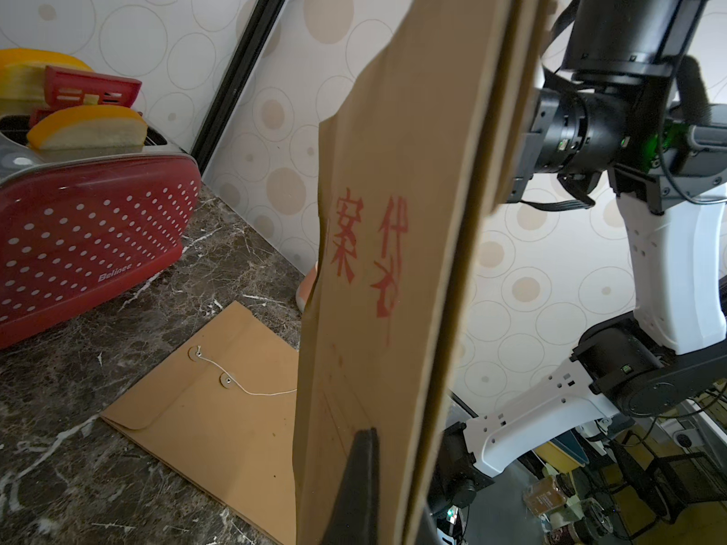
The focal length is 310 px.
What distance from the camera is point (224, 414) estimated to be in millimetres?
414

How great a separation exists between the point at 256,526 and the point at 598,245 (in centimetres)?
73.2

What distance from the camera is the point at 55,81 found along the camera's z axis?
273mm

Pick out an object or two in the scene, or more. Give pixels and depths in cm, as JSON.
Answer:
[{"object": "red toaster", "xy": [62, 236], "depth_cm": 29.5}]

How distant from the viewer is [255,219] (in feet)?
2.629

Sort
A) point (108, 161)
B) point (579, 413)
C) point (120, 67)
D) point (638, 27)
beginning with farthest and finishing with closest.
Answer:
1. point (120, 67)
2. point (579, 413)
3. point (108, 161)
4. point (638, 27)

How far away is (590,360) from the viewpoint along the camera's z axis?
378 mm

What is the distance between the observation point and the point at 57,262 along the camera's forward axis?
0.309 meters

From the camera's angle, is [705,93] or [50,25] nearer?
[705,93]

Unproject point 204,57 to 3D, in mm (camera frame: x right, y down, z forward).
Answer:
(-303, -386, 601)

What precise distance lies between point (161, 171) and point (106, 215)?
7.5 centimetres

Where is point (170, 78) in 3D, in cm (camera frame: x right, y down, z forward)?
(-35.3, -33.3, 57.6)

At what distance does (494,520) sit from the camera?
0.595 meters

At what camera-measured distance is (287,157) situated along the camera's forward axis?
0.724 metres

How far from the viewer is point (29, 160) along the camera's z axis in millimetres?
261

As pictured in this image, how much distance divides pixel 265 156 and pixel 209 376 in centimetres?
49.7

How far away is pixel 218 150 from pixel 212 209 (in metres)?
0.174

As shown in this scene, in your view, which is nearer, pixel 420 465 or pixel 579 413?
pixel 420 465
